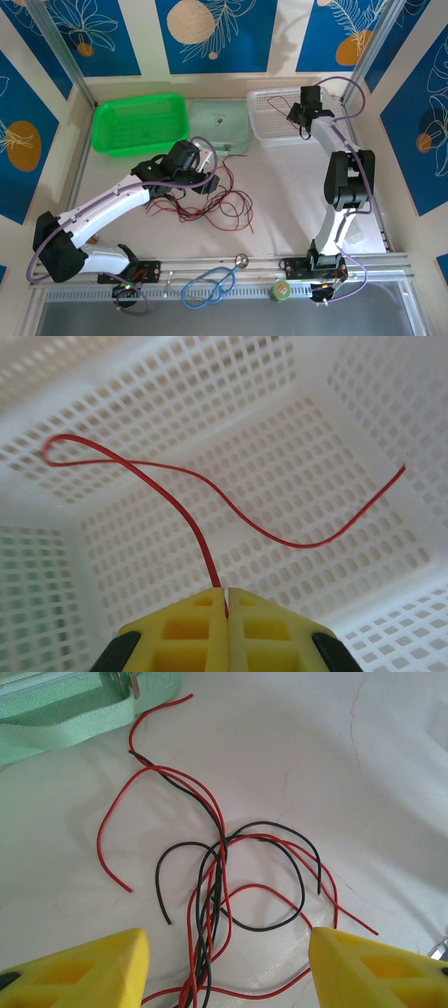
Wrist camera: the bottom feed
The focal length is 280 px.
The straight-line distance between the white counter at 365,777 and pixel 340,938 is 12.4 inches.
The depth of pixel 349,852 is 12.4 inches.
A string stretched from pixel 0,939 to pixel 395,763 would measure 18.4 inches.
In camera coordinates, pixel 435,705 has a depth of 15.6 inches.
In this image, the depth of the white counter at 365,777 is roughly 13.4 inches.
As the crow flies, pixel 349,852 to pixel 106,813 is 10.4 inches.
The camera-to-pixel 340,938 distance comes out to 3.2 inches.
